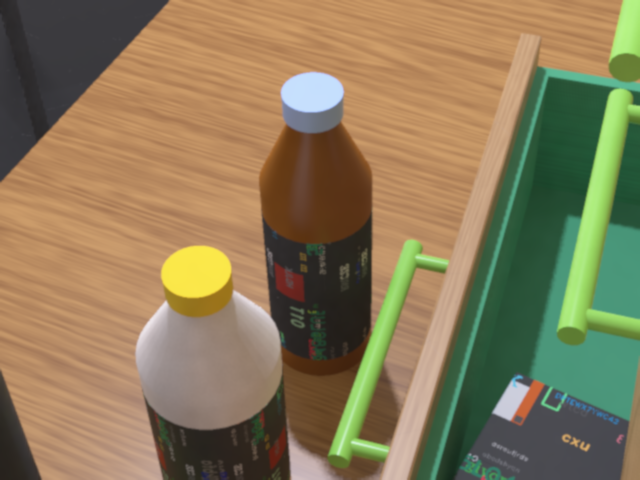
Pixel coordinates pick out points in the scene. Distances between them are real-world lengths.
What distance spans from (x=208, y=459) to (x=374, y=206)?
27.2 cm

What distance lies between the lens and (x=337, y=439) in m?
0.554

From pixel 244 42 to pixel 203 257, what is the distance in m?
0.424

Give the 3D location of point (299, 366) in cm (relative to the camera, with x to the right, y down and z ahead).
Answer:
(-1.2, 7.3, 67.0)

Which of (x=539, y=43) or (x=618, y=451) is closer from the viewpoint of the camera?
(x=618, y=451)

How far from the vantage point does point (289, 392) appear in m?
0.664

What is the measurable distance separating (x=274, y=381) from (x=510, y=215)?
0.171 metres

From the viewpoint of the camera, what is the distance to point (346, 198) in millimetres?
578

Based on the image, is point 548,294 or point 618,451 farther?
point 548,294

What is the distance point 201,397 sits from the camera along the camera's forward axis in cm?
51.0

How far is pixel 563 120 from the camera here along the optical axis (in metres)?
0.712

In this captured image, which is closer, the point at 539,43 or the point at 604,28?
the point at 539,43

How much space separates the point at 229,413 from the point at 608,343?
0.254 m

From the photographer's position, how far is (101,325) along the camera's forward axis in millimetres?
702

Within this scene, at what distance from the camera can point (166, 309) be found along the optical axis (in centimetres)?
51.2

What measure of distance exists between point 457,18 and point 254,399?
18.86 inches

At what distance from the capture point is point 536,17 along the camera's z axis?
2.976 ft

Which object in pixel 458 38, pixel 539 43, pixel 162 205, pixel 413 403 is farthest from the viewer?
pixel 458 38

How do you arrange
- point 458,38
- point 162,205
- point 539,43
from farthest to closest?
1. point 458,38
2. point 162,205
3. point 539,43

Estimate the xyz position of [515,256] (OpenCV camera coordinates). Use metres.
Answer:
(0.121, 0.010, 0.714)

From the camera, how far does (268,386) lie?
52.6 centimetres

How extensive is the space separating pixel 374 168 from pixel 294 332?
0.183m

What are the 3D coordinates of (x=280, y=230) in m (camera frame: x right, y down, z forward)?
(-0.020, -0.005, 0.593)
